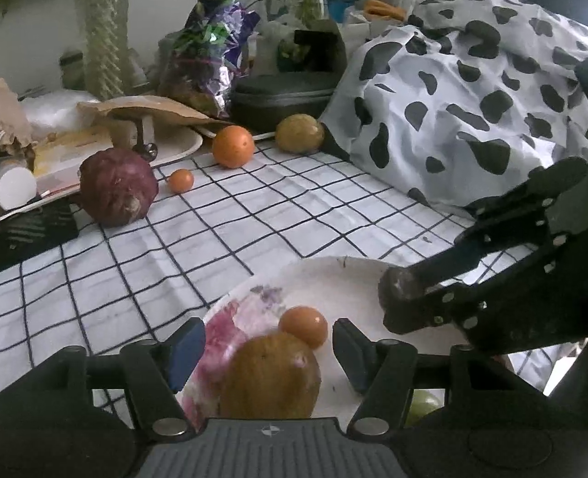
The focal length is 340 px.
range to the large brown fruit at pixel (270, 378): 6.1 in.
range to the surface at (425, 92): 18.1 in.
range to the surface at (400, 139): 16.1 in.
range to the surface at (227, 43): 17.4 in.
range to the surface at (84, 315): 8.5 in.
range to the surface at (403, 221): 13.8 in.
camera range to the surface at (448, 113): 16.8 in.
